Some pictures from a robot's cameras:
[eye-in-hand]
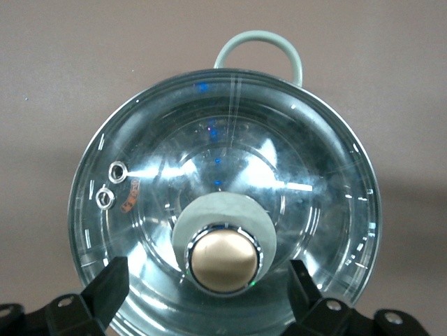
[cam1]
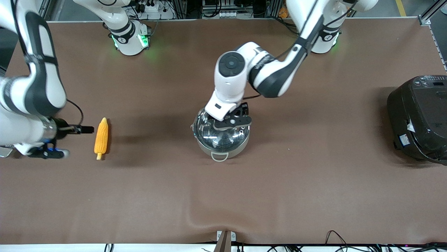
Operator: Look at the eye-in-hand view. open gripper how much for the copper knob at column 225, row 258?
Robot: 3.6 cm
